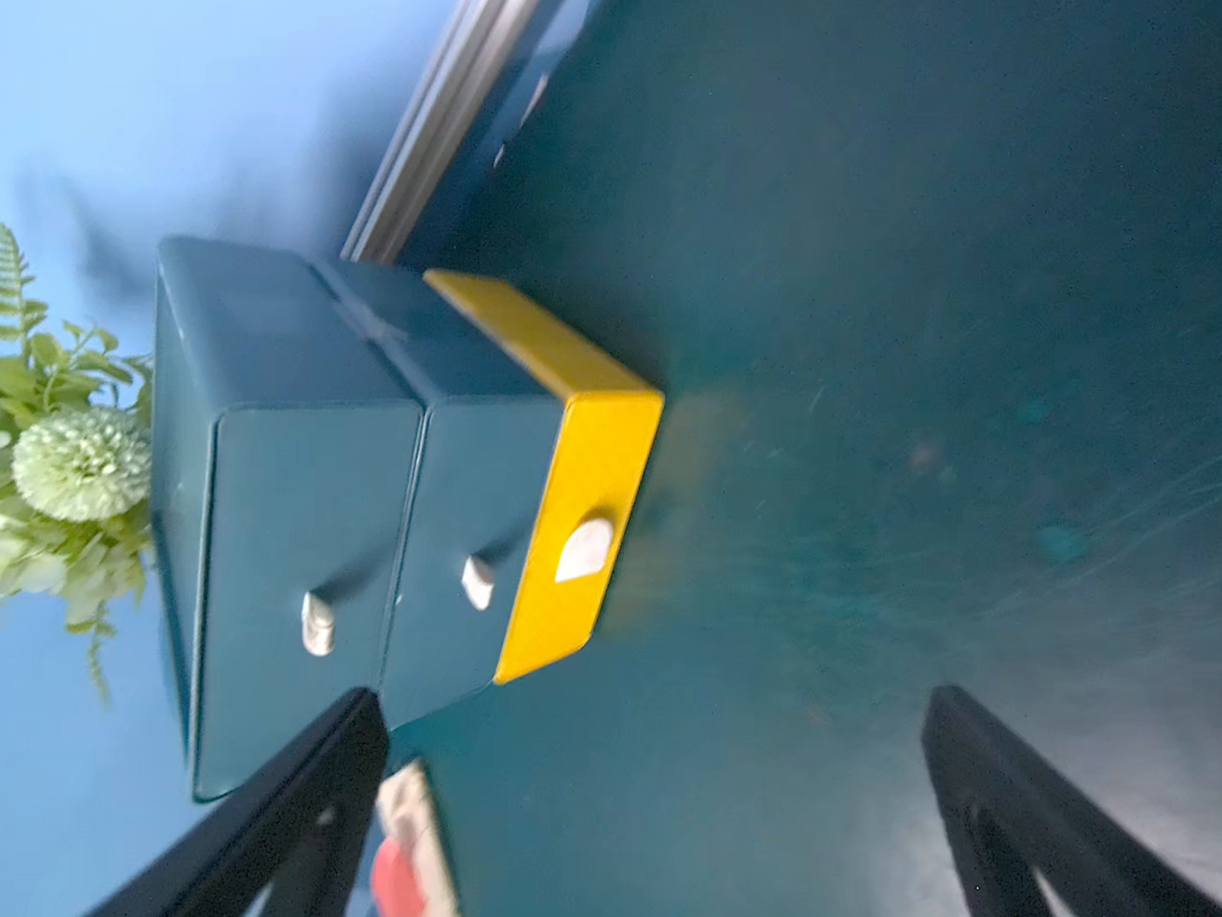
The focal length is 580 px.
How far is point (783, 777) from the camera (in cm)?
29.6
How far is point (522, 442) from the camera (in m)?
0.285
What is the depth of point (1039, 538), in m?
0.214
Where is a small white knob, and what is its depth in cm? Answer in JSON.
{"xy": [584, 556], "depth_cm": 35.0}
